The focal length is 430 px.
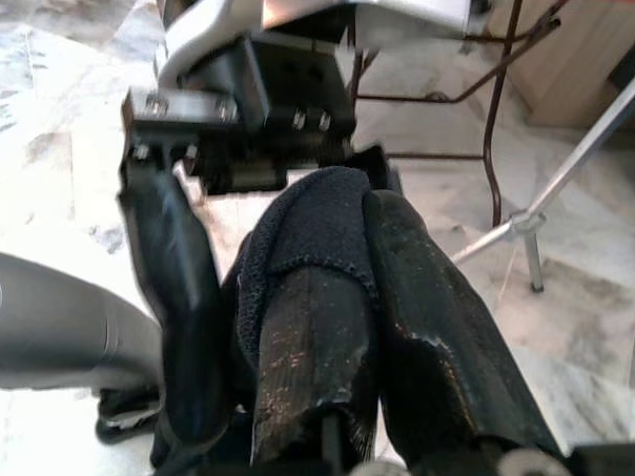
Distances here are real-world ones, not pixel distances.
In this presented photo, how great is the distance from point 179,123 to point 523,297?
1.083 meters

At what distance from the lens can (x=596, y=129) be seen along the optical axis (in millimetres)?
703

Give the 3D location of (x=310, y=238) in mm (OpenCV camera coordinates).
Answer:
(-1, 0, 73)

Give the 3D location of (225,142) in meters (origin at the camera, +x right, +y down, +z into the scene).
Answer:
(-0.029, -0.031, 0.134)

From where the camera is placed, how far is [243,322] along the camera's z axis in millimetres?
74

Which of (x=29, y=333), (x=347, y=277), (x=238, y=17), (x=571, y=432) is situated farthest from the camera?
(x=571, y=432)

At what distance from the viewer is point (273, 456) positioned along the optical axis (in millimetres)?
67

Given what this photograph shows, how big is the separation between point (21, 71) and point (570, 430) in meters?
1.653

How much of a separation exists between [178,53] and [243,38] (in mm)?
24

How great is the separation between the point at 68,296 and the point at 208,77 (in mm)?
263

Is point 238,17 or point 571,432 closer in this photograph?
point 238,17

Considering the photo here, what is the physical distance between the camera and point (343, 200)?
0.086 m

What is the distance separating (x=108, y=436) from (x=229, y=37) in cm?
77.6

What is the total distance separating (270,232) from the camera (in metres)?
0.078

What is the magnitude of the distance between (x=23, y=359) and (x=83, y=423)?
1.779ft

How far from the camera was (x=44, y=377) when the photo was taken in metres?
0.323

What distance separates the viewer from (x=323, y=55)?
14.3 centimetres

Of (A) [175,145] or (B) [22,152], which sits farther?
(B) [22,152]

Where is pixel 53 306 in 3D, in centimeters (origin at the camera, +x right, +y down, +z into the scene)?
(-19.4, 5.0, 30.9)

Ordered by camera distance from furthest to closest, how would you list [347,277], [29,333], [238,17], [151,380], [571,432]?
[571,432], [151,380], [29,333], [238,17], [347,277]

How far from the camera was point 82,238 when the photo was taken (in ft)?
3.060

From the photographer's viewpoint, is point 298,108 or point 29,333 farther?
point 29,333

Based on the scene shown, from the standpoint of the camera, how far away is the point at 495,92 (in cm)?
107.1
